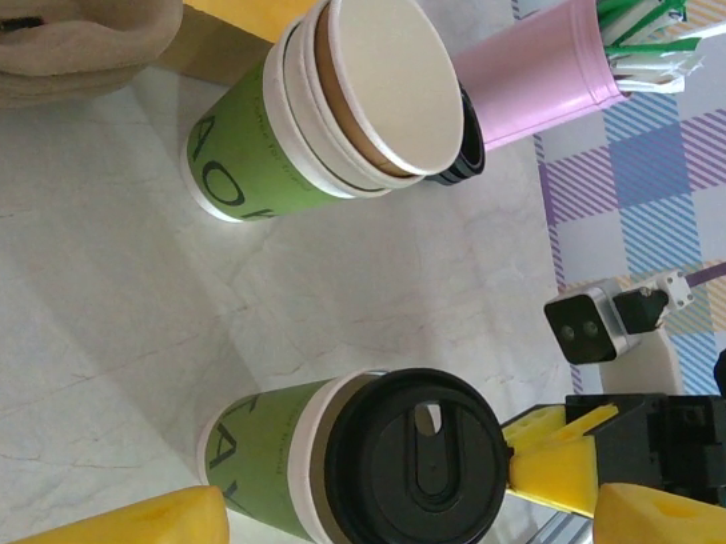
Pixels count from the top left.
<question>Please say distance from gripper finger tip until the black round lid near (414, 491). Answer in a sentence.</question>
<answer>Distance is 0.136 meters.</answer>
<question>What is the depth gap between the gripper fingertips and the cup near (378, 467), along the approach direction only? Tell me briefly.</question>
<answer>0.100 meters forward.</answer>
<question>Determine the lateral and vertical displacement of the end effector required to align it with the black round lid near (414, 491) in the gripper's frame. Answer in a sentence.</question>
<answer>Move the gripper 0.004 meters right and 0.092 meters down.</answer>
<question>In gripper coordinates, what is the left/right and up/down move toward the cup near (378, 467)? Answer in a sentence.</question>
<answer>The alignment correction needed for the cup near (378, 467) in the gripper's own frame is 0.012 meters left and 0.079 meters down.</answer>
